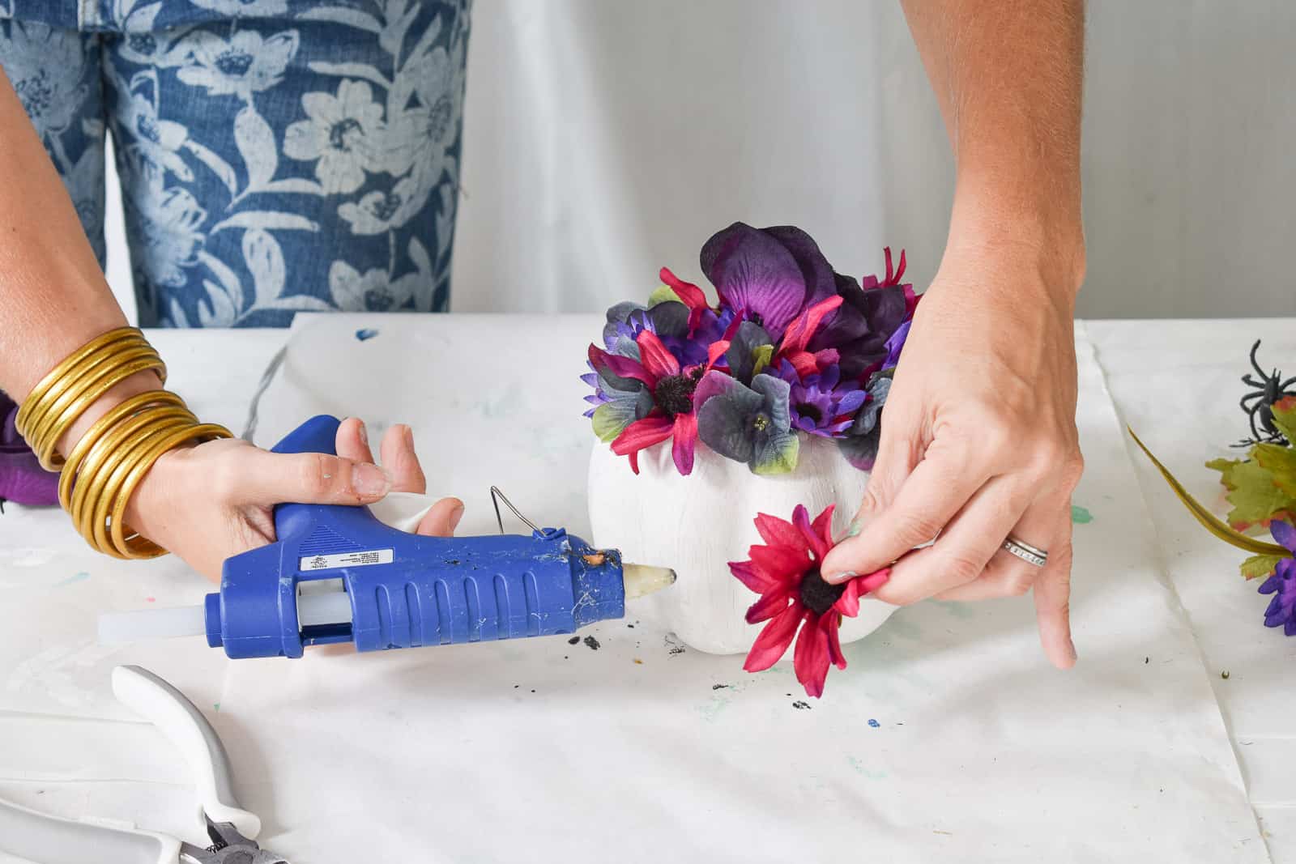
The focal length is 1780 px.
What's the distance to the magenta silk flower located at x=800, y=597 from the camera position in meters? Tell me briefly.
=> Roughly 0.711 meters.
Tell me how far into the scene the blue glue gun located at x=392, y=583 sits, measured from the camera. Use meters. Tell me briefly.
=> Close to 0.710 meters.
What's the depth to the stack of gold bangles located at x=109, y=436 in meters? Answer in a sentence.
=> It's roughly 0.777 meters from the lens.
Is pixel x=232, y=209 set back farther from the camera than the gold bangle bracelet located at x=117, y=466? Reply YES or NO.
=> YES
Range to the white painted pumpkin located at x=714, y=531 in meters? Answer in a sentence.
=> It's about 0.742 meters away.
